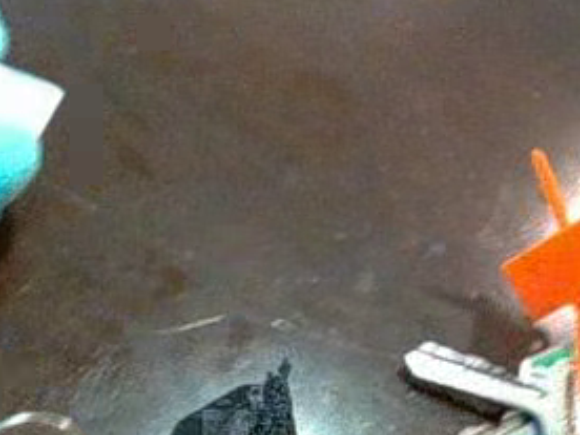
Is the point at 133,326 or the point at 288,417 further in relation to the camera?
the point at 133,326

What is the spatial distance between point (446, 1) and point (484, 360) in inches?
5.23

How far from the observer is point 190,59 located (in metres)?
0.213

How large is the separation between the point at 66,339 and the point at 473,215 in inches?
3.86

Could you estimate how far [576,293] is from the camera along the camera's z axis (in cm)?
16.7

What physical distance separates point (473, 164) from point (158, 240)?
0.277ft

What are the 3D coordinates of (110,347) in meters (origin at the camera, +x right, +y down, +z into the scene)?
(-0.030, 0.022, 0.147)

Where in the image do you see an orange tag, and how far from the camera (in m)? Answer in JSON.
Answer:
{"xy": [562, 267], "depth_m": 0.169}

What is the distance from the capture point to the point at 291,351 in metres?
0.157

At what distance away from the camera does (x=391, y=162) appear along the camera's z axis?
205 mm

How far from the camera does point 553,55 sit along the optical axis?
257mm

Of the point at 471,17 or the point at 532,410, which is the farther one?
the point at 471,17

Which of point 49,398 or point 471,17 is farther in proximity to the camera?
point 471,17

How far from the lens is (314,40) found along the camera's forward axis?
0.762 ft

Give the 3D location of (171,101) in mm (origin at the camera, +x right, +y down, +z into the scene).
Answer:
(-26, -26, 201)

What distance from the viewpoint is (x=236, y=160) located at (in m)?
0.193

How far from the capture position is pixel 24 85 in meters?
0.154

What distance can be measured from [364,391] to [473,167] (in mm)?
79
